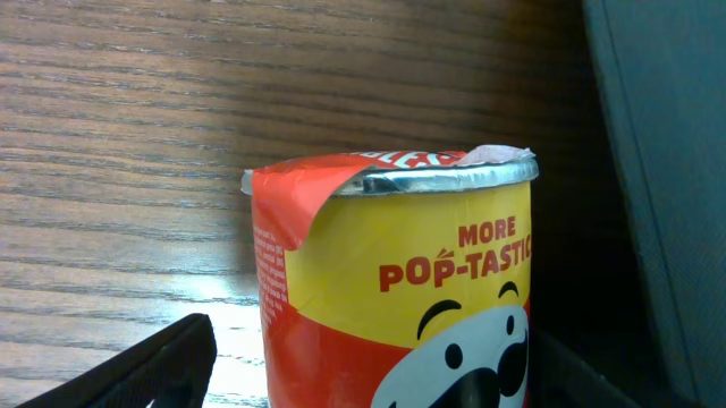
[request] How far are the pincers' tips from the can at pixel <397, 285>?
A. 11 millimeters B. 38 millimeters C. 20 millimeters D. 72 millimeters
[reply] B
